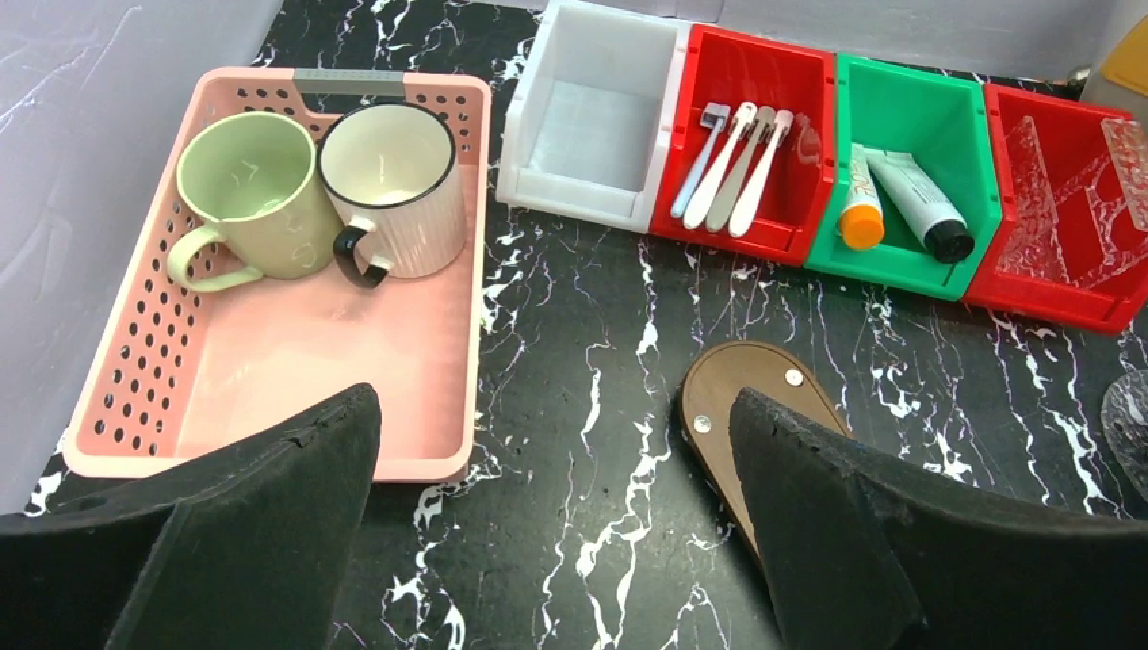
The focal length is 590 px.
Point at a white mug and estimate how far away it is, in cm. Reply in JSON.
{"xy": [389, 169], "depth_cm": 40.7}
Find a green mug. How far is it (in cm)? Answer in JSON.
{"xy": [249, 183], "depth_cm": 41.5}
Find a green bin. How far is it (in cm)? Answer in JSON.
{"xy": [910, 111], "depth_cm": 49.1}
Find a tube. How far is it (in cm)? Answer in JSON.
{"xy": [934, 220], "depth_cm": 42.5}
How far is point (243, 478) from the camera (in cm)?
8.6
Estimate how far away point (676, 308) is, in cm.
45.0
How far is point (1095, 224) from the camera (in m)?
0.452
